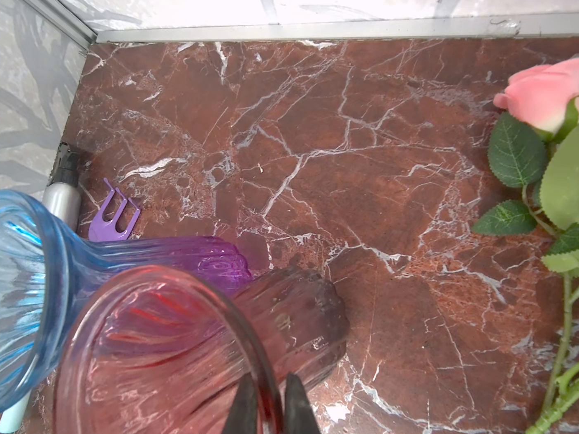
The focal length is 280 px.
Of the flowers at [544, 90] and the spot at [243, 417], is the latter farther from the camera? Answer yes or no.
No.
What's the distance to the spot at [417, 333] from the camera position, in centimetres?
Around 26.3 cm.
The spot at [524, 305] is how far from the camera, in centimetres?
Around 24.7 cm.
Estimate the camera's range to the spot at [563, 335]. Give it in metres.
Around 0.232 m.
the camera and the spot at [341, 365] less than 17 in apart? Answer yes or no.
Yes.
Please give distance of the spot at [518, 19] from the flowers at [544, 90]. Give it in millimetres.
Around 111 mm.
